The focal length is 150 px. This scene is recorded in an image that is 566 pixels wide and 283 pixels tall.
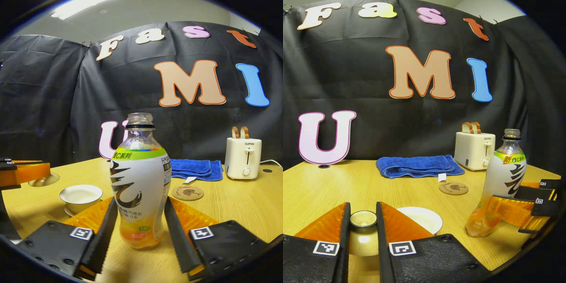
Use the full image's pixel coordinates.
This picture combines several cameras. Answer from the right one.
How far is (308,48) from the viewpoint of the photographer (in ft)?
1.61

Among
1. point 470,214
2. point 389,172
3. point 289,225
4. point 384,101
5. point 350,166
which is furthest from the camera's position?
point 384,101

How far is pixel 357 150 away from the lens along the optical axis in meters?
0.69

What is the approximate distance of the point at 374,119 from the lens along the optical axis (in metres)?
0.68

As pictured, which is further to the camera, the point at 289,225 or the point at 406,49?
the point at 406,49

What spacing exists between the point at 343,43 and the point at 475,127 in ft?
2.65

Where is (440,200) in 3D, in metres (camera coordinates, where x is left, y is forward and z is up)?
(-0.052, 0.351, -0.162)

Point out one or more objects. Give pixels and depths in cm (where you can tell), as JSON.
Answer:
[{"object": "pale teacup lid", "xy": [363, 240], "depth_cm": 9.2}, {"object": "bottle", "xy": [505, 177]}]

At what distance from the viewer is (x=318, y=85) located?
1.872 feet

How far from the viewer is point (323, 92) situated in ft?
1.94

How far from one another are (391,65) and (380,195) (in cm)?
64.8

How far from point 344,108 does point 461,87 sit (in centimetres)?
64.2

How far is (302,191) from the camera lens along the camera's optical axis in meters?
0.28

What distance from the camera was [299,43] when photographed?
451 millimetres

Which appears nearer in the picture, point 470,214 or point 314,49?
point 470,214

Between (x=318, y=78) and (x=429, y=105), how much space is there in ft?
1.96

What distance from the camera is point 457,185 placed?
447 mm

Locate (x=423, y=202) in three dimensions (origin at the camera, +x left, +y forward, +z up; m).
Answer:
(-0.009, 0.340, -0.163)
